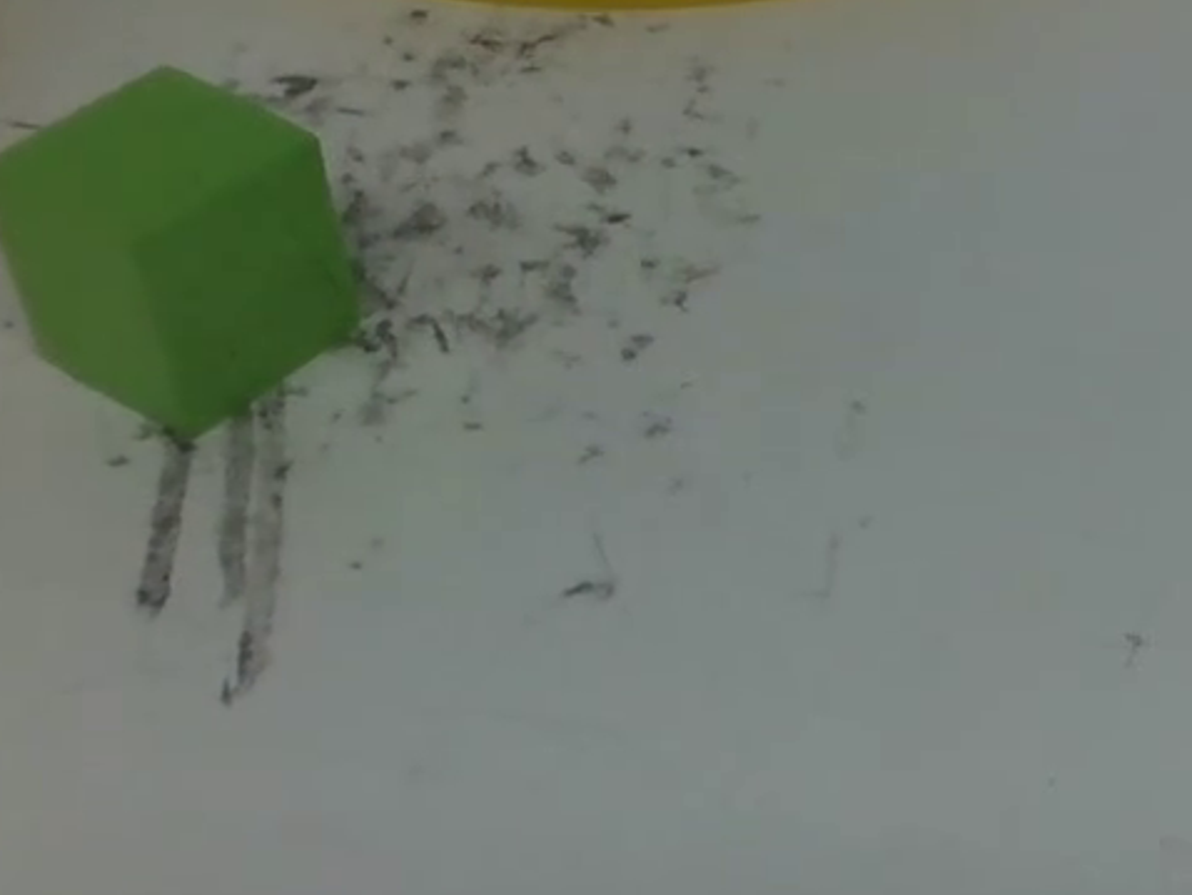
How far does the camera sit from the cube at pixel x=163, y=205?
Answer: 0.306 m
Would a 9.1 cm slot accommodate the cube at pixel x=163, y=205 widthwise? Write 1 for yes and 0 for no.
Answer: 1
